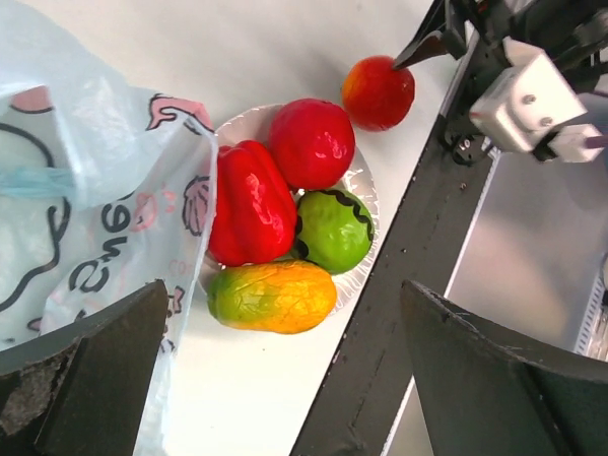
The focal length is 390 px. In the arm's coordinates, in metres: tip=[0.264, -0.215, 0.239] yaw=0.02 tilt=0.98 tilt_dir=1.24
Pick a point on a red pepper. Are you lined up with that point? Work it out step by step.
Red pepper: pixel (253, 232)
Going straight down, the gripper lands at: (184, 265)
Offset right in the image: about 0.046 m
Offset up in the image: about 0.025 m
Image right, in the arm's axes = (cos(yaw), sin(yaw)) = (cos(0.02), sin(0.02)) = (1.000, 0.020)
Image up, in the arm's axes = (-sin(yaw), cos(yaw)) = (-0.020, 1.000)
Move = offset right * image right + offset up * image up = 0.046 * (1.000, 0.020) + 0.025 * (-0.020, 1.000) = (0.045, 0.026) m
New position = tip + move = (0.264, -0.215) + (0.045, 0.026) = (0.309, -0.189) m
Distance to move = sqrt(0.045^2 + 0.026^2) = 0.052 m
Lined up (within 0.02 m)? 0.052 >= 0.02, so no
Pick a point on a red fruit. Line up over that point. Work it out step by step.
Red fruit: pixel (311, 140)
Going straight down, the gripper lands at: (184, 265)
Offset right in the image: about 0.094 m
Offset up in the image: about 0.097 m
Image right, in the arm's axes = (cos(yaw), sin(yaw)) = (cos(0.02), sin(0.02)) = (1.000, 0.020)
Image up, in the arm's axes = (-sin(yaw), cos(yaw)) = (-0.020, 1.000)
Move = offset right * image right + offset up * image up = 0.094 * (1.000, 0.020) + 0.097 * (-0.020, 1.000) = (0.092, 0.099) m
New position = tip + move = (0.264, -0.215) + (0.092, 0.099) = (0.356, -0.116) m
Distance to move = sqrt(0.092^2 + 0.099^2) = 0.135 m
Lined up to begin with (within 0.02 m)? 0.135 >= 0.02, so no
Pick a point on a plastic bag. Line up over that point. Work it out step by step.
Plastic bag: pixel (87, 170)
Going straight down, the gripper lands at: (184, 265)
Offset right in the image: about -0.066 m
Offset up in the image: about 0.058 m
Image right, in the arm's axes = (cos(yaw), sin(yaw)) = (cos(0.02), sin(0.02)) = (1.000, 0.020)
Image up, in the arm's axes = (-sin(yaw), cos(yaw)) = (-0.020, 1.000)
Move = offset right * image right + offset up * image up = -0.066 * (1.000, 0.020) + 0.058 * (-0.020, 1.000) = (-0.067, 0.057) m
New position = tip + move = (0.264, -0.215) + (-0.067, 0.057) = (0.197, -0.158) m
Distance to move = sqrt((-0.067)^2 + 0.057^2) = 0.088 m
Lined up to begin with (within 0.02 m)? 0.088 >= 0.02, so no
